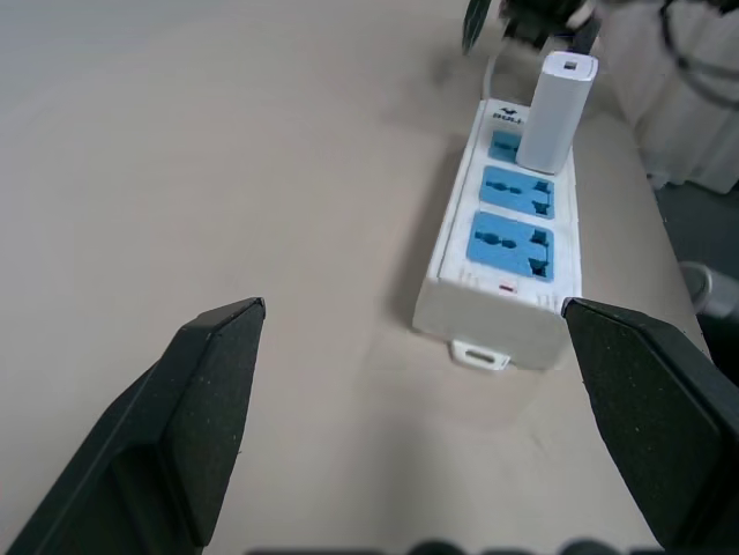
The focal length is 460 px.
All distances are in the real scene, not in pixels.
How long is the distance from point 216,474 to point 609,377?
7.2 cm

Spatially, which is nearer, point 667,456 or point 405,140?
point 667,456

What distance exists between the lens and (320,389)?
0.529 ft

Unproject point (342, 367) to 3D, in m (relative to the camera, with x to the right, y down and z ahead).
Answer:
(-0.010, 0.032, 0.169)

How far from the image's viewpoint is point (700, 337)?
20.1 cm

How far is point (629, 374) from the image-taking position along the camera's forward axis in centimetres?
7.8

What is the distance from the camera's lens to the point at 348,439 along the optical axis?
0.150 metres

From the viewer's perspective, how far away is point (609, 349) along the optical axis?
0.279ft

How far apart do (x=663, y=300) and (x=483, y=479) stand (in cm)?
13.6

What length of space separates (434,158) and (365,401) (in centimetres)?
17.3

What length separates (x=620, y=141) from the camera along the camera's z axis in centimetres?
32.9

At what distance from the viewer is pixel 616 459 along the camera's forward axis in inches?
3.21

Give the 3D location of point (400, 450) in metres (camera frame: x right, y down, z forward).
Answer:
(0.010, 0.056, 0.150)

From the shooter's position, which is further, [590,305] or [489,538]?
[489,538]

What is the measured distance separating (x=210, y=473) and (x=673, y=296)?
226mm

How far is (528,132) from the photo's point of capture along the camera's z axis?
215mm

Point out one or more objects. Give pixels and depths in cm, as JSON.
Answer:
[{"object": "charger", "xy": [554, 110], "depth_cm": 20.4}, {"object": "strip", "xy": [508, 249], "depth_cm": 17.8}]

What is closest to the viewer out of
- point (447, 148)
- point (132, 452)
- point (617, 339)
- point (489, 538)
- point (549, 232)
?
point (132, 452)
